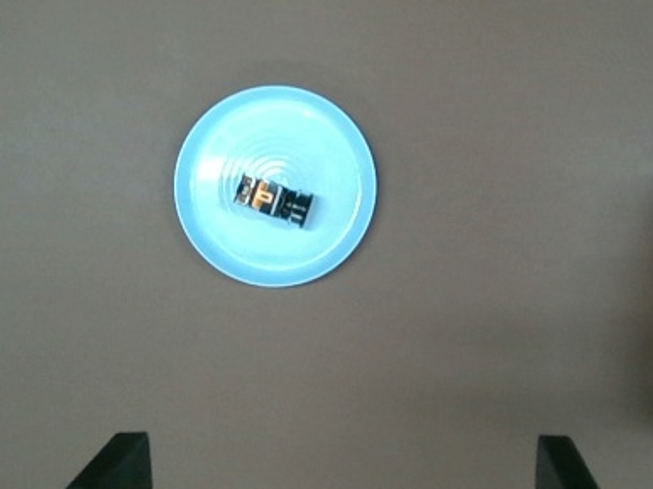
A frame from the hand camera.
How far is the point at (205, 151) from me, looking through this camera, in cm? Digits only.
62.5
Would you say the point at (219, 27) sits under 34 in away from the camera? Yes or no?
Yes.
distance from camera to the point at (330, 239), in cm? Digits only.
62.3
